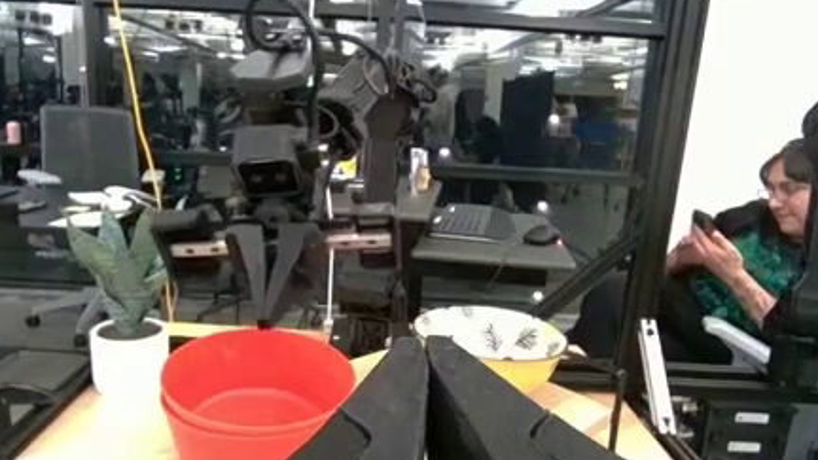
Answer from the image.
1. So is the red mini bowl seen at (256, 383) left of the fingers, or right of them? Answer in a sentence.
With the gripper as reference, the red mini bowl seen at (256, 383) sits to the left.
2. So is the patterned bowl seen at (508, 337) left of the fingers, or right of them? Answer in a sentence.
With the gripper as reference, the patterned bowl seen at (508, 337) sits to the right.
3. What is the forward (approach-axis) distance from the jaw tips to the red mini bowl seen at (256, 383)? Roughly is fine. Answer in a sentence.
For the fingertips to be even with the red mini bowl seen at (256, 383), the arm must advance 29 centimetres.
